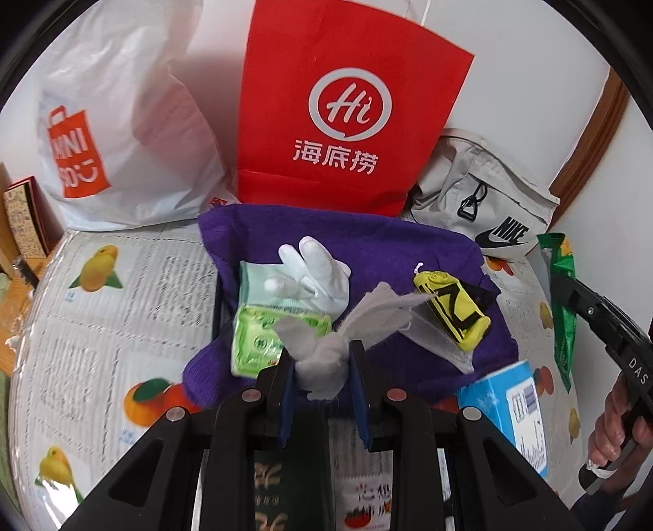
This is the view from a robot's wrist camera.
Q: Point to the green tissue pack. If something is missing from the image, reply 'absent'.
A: [261, 334]
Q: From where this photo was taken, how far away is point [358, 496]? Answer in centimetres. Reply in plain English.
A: It's about 15.4 cm away.
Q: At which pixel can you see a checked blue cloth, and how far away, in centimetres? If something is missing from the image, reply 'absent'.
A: absent
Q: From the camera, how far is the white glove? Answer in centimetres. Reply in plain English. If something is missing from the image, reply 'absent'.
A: I'd say 20.9 cm.
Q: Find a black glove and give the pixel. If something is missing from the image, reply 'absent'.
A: absent
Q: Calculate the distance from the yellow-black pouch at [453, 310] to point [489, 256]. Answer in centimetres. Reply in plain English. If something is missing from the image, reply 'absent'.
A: The distance is about 23.1 cm.
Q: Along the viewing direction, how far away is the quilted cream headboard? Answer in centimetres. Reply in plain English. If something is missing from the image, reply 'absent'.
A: absent
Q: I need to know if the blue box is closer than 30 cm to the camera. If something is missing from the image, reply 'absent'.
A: Yes
